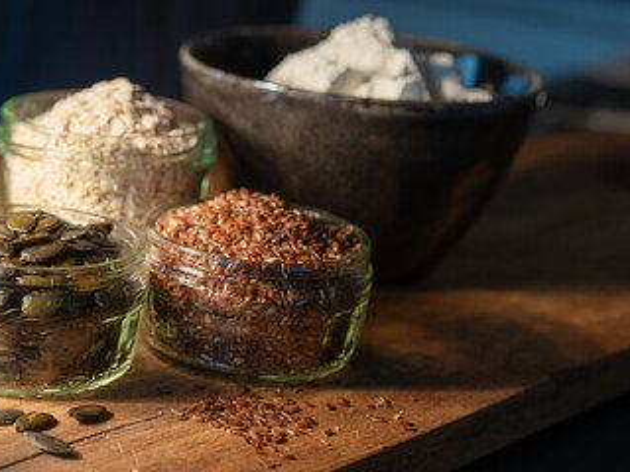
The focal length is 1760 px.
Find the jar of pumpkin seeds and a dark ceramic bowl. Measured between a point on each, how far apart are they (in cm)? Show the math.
Jar of pumpkin seeds: pixel (24, 297), depth ~ 58.2 cm
Dark ceramic bowl: pixel (361, 140), depth ~ 69.7 cm
Offset across the image ~ 13.9 cm
Depth offset = 69.7 - 58.2 = 11.5 cm
Total distance = sqrt(offset across the image**2 + depth offset**2) = sqrt(13.9**2 + 11.5**2) = 18.0 cm
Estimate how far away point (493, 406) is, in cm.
63.3
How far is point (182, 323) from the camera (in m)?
0.628
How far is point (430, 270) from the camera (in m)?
0.758
